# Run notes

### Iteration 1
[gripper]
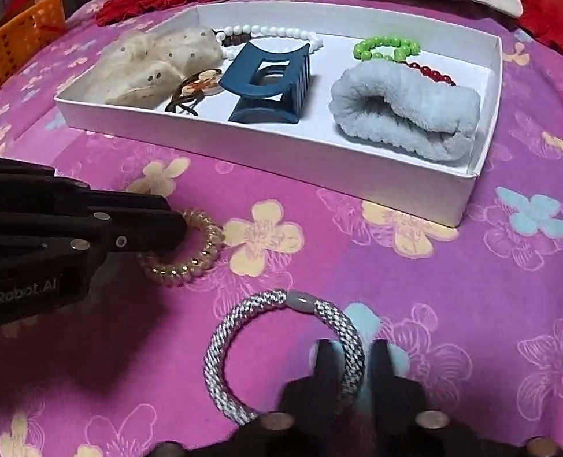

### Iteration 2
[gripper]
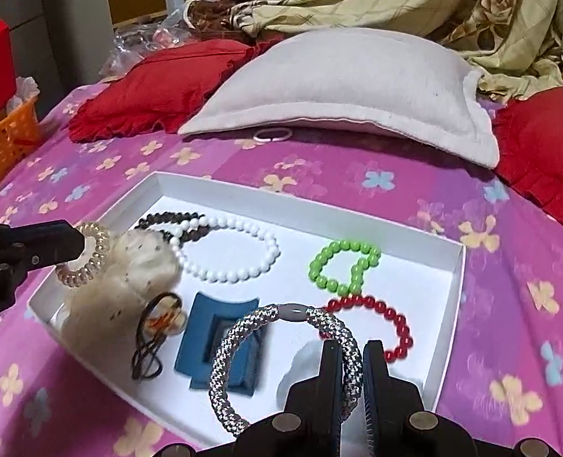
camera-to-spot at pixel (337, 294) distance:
272 millimeters.
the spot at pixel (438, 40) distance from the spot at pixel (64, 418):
1002 millimeters.
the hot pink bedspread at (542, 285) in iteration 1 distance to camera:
124 millimeters.
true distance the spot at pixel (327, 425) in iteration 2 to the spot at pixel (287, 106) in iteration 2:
411 millimeters.
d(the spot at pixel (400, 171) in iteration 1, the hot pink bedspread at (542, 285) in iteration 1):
82 millimeters.
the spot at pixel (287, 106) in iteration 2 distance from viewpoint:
434 millimeters.
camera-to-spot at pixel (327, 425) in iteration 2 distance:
76 millimeters.
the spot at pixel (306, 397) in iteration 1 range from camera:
86 millimeters.
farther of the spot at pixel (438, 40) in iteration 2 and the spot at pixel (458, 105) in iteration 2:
The spot at pixel (438, 40) in iteration 2.
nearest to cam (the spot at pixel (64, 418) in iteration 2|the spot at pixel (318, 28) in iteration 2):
The spot at pixel (64, 418) in iteration 2.
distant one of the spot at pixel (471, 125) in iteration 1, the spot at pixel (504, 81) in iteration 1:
The spot at pixel (504, 81) in iteration 1.
